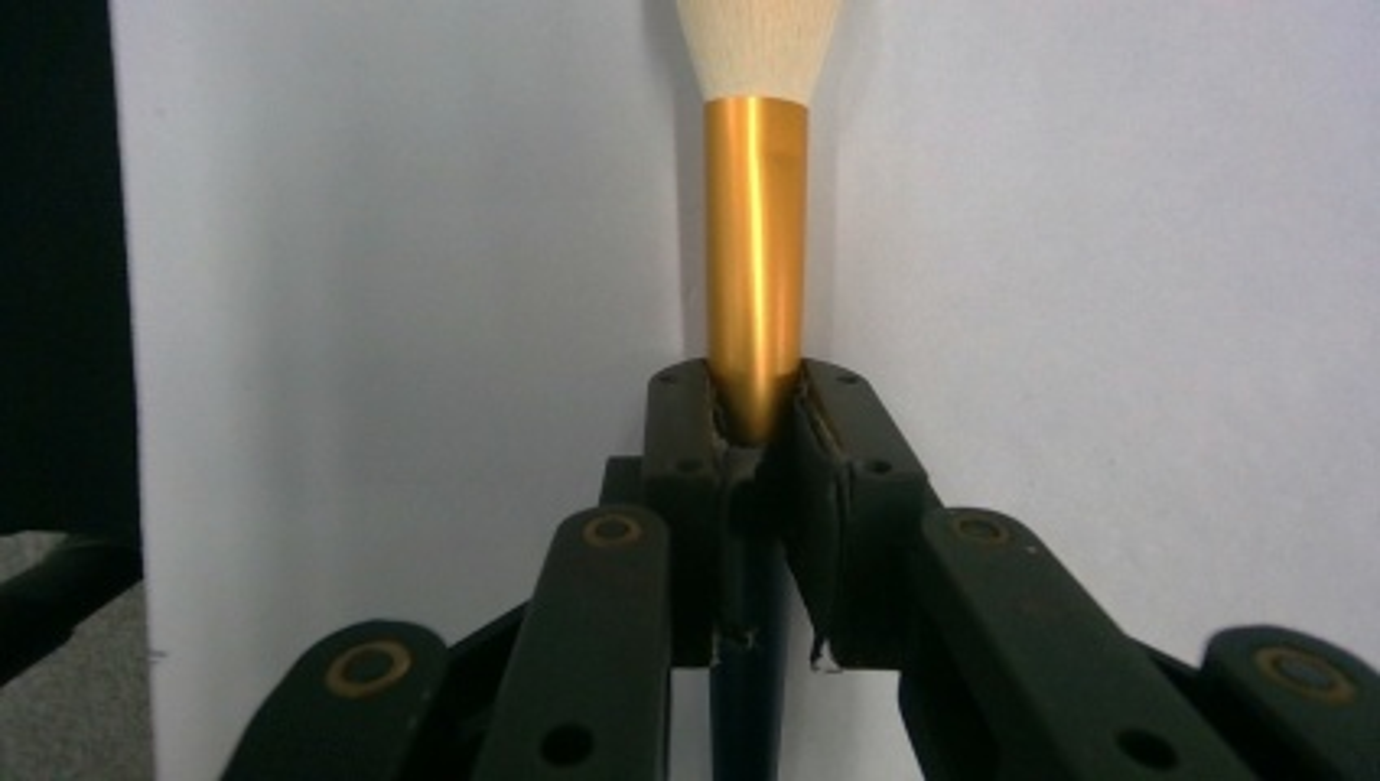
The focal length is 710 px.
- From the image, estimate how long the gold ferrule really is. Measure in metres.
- 0.043 meters
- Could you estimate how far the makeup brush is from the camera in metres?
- 0.083 meters
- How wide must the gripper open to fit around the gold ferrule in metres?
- 0.012 meters
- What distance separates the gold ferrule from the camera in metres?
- 0.085 meters
